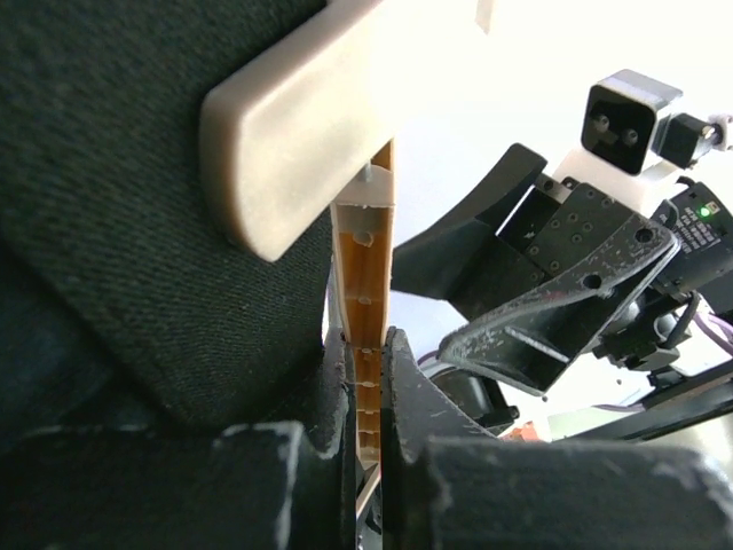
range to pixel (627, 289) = 24 cm
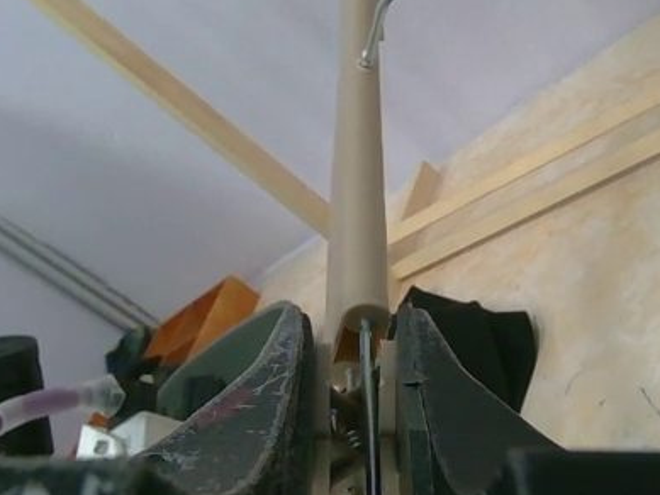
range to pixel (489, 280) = 53 cm
